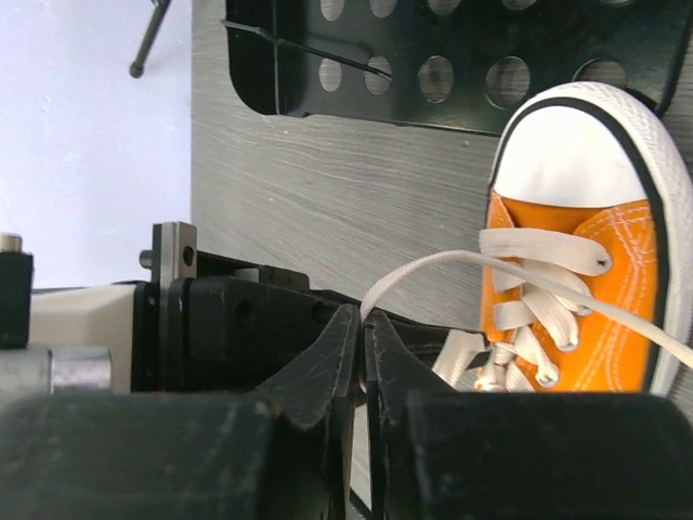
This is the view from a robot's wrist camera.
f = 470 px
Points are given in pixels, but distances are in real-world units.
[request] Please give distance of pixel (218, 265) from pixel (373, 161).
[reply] I get 193 millimeters.
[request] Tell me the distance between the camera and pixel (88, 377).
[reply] Looks like 82 millimeters.
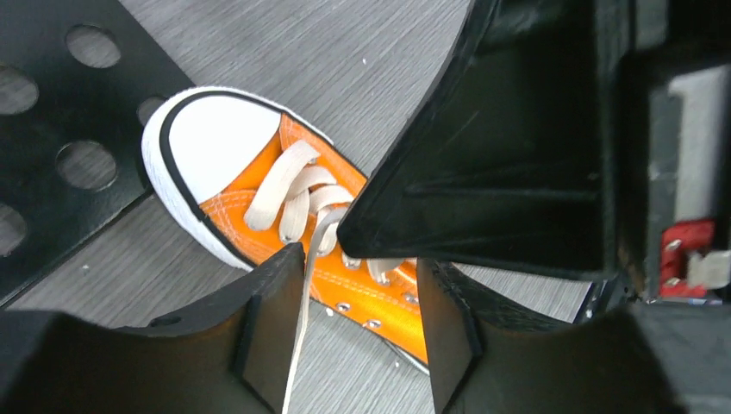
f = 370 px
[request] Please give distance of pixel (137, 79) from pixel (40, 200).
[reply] I get 74 millimeters.
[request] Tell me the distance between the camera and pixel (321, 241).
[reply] Looks like 181 millimeters.
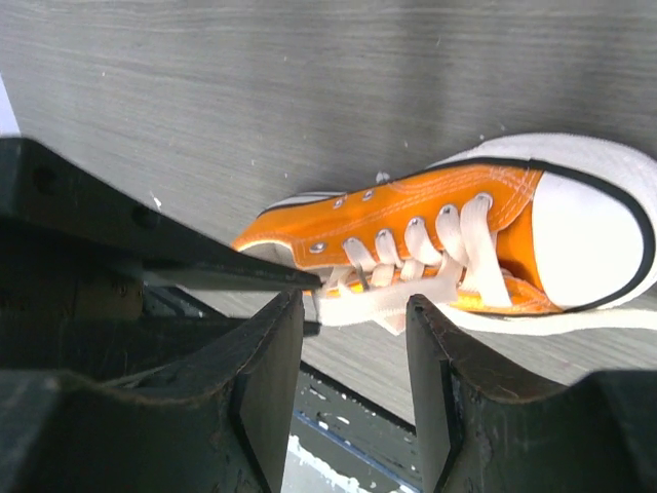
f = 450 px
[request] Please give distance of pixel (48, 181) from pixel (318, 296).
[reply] I get 107 millimeters.
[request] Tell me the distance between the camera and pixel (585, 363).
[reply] Looks like 228 millimeters.
